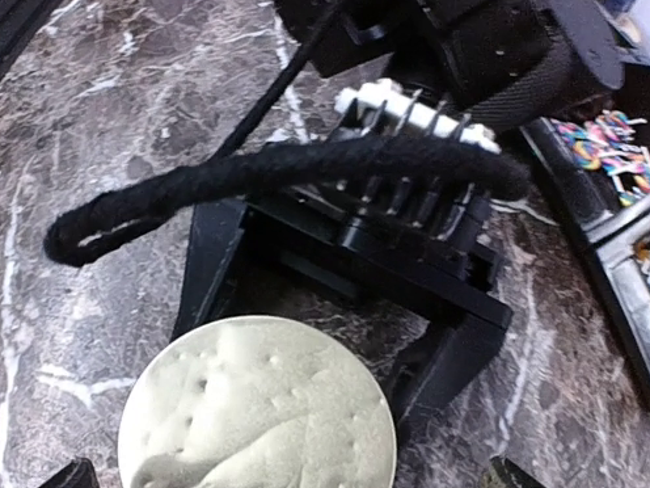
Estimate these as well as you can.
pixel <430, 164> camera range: 74 millimetres
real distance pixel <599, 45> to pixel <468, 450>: 184 millimetres
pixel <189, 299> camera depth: 152 millimetres
